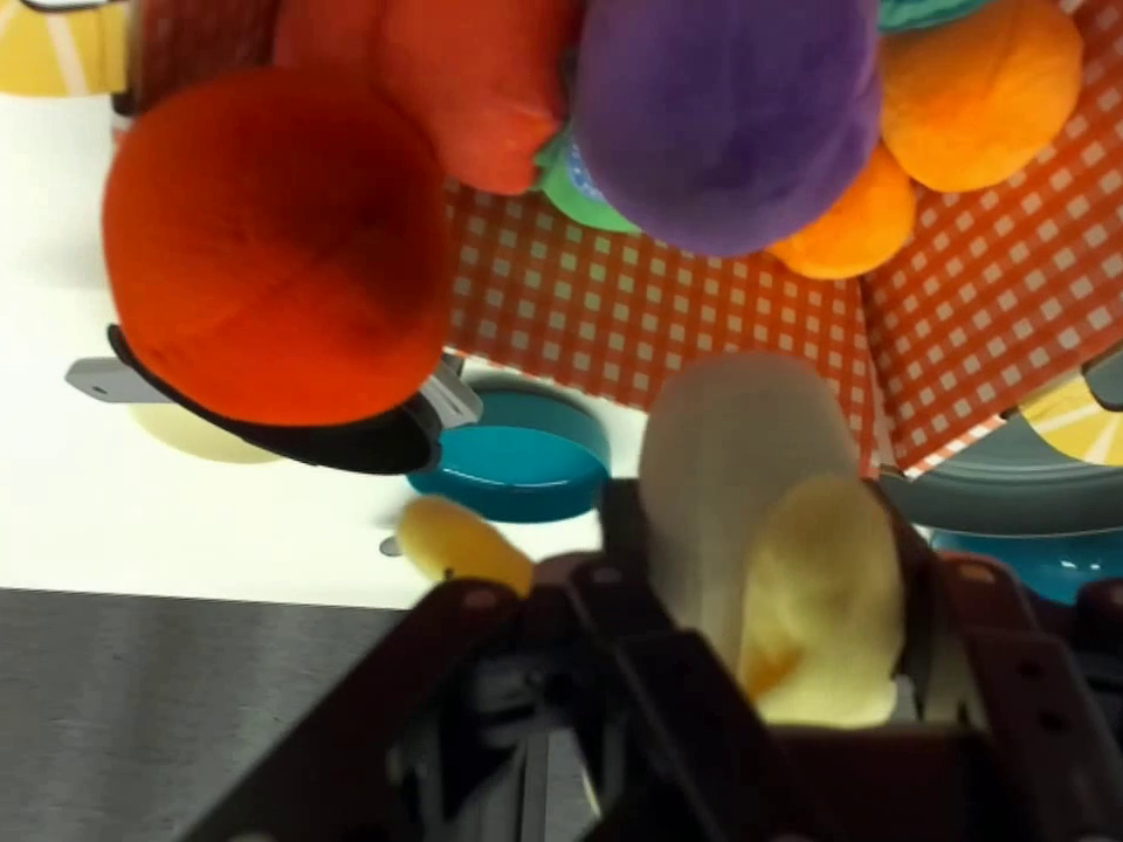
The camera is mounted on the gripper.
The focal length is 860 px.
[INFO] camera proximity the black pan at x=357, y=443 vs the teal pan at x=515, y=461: the black pan
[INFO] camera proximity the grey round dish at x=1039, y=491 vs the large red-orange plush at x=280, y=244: the large red-orange plush
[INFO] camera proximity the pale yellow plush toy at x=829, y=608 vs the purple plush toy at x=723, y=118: the pale yellow plush toy
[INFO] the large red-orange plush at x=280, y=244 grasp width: 7.5 cm
